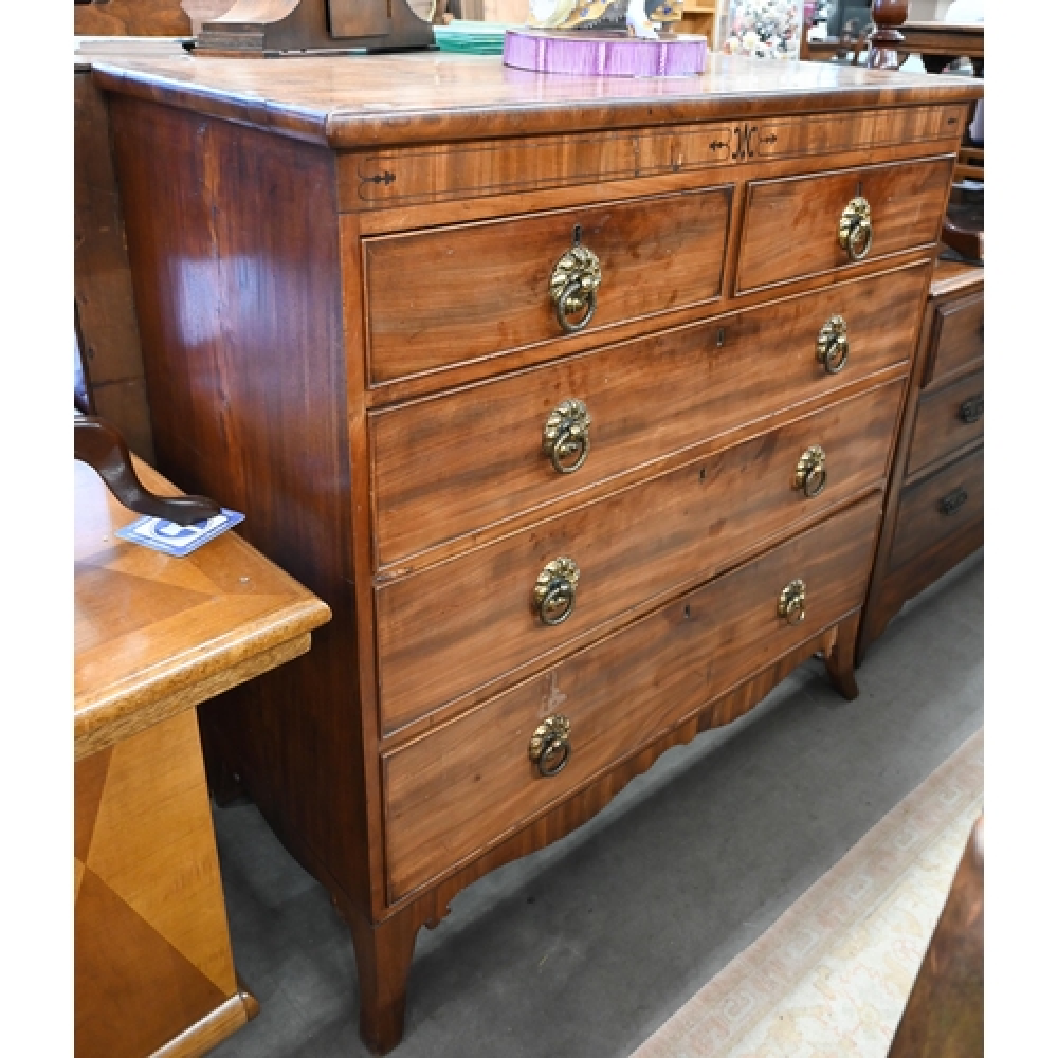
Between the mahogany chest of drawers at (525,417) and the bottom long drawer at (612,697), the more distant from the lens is the bottom long drawer.
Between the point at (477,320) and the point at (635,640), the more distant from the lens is the point at (635,640).
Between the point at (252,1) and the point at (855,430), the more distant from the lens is the point at (855,430).
